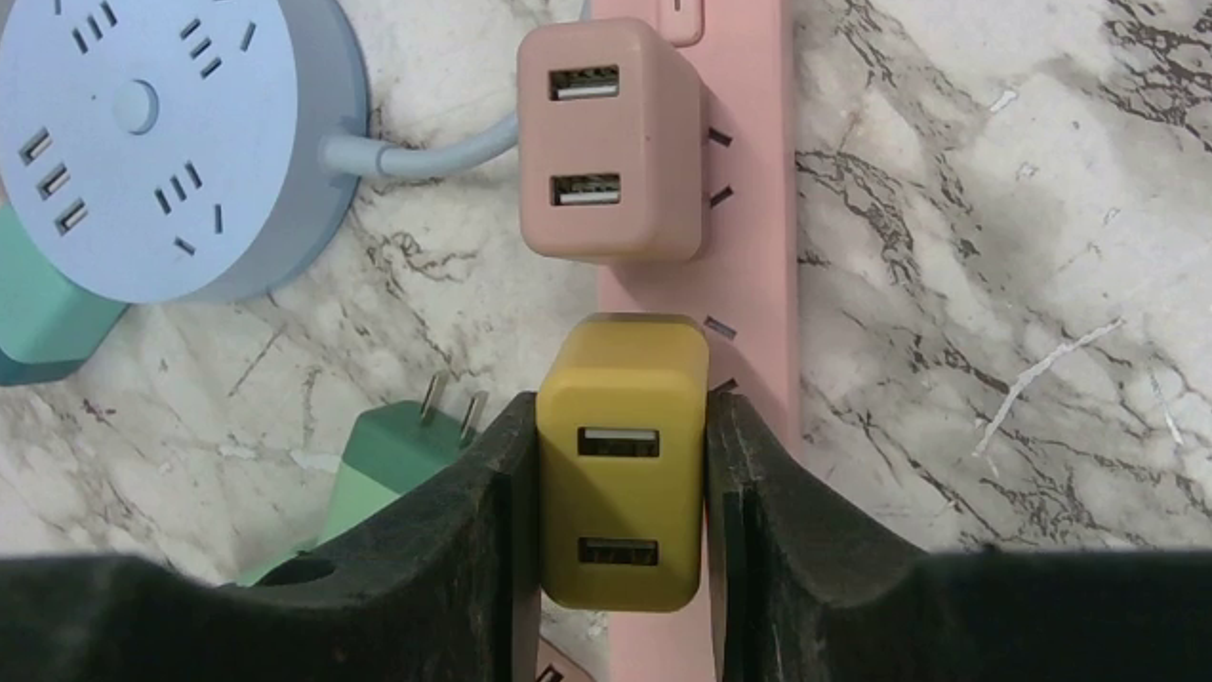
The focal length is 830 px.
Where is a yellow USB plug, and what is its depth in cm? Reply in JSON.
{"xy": [620, 406], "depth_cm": 12.5}
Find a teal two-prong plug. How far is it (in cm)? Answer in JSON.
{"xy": [31, 324], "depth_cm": 24.2}
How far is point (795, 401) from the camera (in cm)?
18.2
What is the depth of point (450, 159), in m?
0.21
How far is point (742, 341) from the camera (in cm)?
18.0
